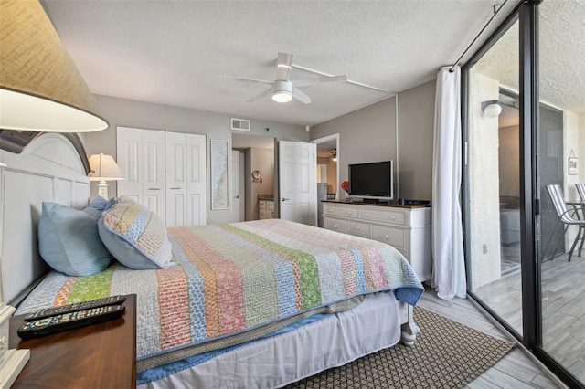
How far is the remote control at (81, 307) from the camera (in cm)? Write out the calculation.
Edges: (24, 317), (126, 298)
True span across the line of sight ≈ 33.0 cm
Span in the image = sqrt((126 - 24)^2 + (317 - 298)^2) = 104 px
Focal length ≈ 270 px
Distance = focal length * true span / span in the image = 270 * 33.0 / 104 = 85.7 cm
